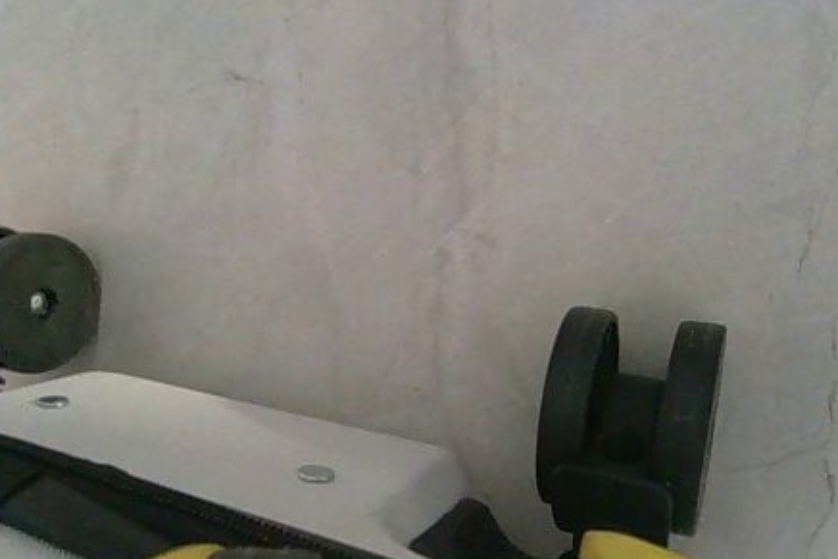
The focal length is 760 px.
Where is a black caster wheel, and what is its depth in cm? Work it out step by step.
Location: (625, 438)
Endpoints: (541, 416), (712, 439)
Span in the image = sqrt((712 - 541)^2 + (439 - 416)^2) = 173 px
Real span: about 4.1 cm
Depth = focal length * real span / span in the image = 760 * 4.1 / 173 = 18.0 cm
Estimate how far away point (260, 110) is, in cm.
28.7
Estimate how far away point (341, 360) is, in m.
0.280
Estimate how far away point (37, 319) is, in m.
0.299
